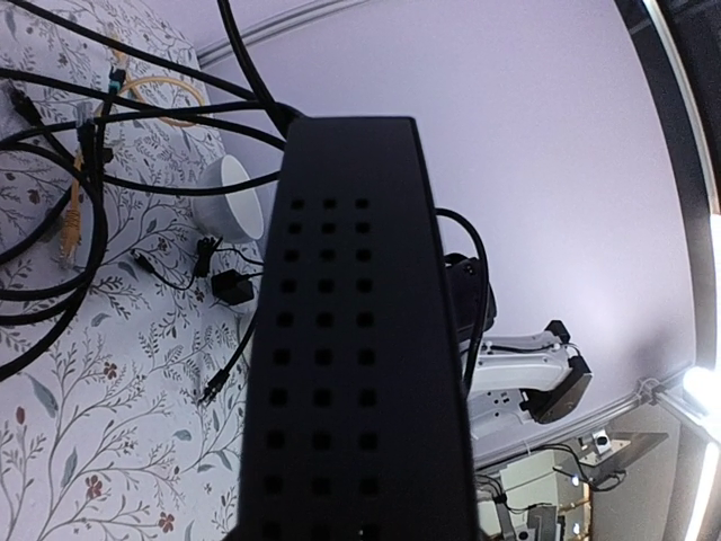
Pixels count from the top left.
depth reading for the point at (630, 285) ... 72 cm
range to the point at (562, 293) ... 73 cm
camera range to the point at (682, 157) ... 155 cm
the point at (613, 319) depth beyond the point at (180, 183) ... 29 cm
